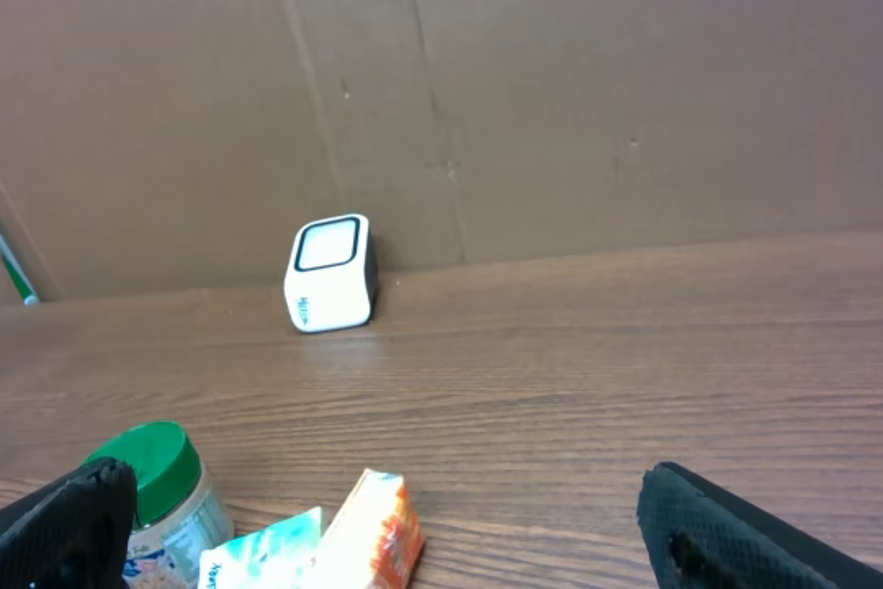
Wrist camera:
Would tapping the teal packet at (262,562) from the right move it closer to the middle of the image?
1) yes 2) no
2

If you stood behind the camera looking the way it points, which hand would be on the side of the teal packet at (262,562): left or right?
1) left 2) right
1

